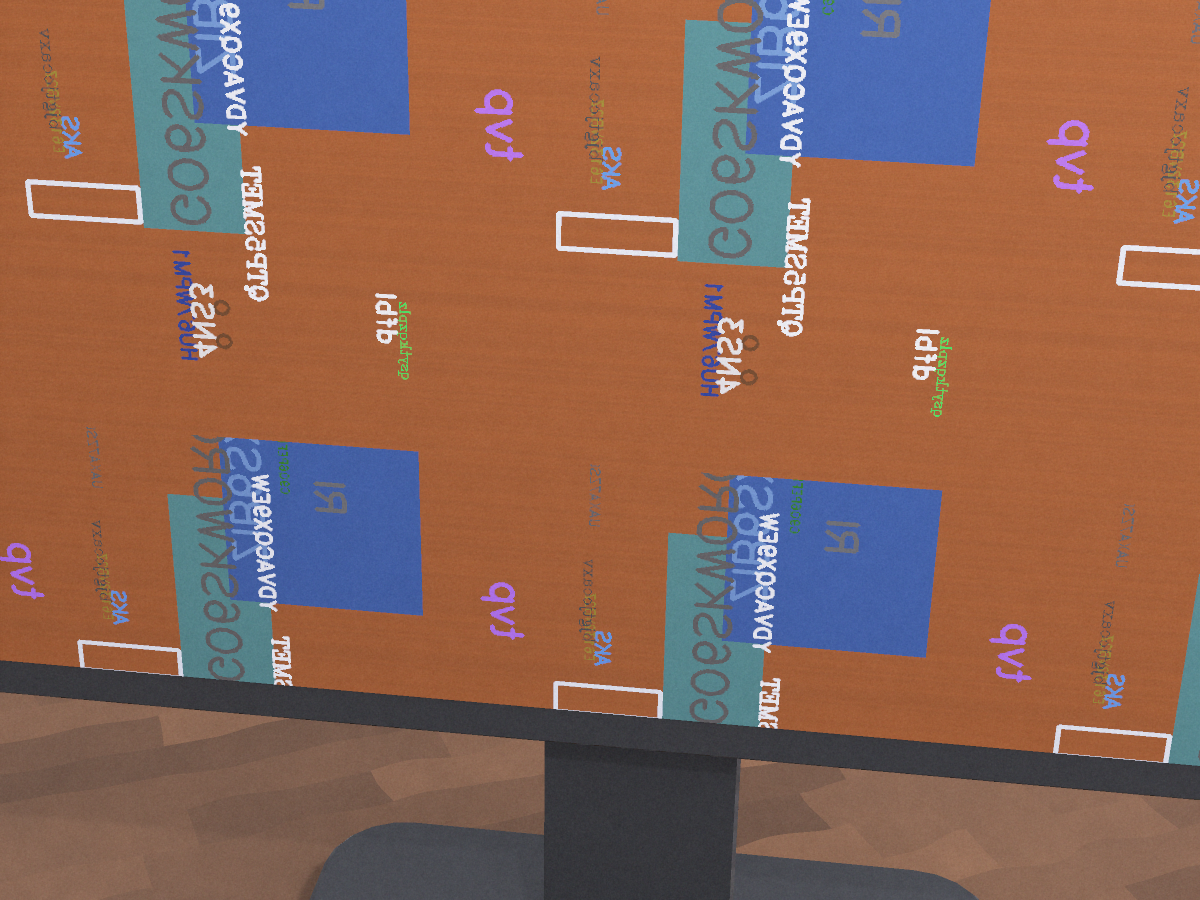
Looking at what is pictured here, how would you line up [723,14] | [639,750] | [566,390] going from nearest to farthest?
[723,14]
[566,390]
[639,750]

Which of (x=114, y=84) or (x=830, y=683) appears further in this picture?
(x=830, y=683)

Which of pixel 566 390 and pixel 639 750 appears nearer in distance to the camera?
pixel 566 390

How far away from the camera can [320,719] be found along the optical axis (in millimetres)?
582

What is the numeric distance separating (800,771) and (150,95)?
0.367 m

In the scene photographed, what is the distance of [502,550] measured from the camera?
0.549m

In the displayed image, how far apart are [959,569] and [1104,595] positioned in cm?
3.8

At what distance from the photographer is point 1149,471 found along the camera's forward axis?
514mm

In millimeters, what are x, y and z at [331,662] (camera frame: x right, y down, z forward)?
(-75, 59, 572)

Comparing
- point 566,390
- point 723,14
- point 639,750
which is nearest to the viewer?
point 723,14

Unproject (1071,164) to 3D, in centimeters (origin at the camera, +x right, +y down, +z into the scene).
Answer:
(11.1, -6.7, 48.2)

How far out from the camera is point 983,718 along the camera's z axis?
551 millimetres

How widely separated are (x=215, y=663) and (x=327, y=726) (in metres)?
0.199

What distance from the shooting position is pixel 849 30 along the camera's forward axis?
47.6cm

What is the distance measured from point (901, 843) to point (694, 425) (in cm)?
24.8

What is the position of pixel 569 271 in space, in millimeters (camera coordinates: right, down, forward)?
(-8, -44, 511)

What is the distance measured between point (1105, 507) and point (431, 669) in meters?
0.187

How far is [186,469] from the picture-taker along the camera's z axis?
0.551 m

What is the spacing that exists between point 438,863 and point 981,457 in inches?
10.23

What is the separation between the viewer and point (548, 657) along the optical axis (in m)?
0.562

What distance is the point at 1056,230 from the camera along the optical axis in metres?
0.490

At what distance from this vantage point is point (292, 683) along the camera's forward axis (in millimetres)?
577
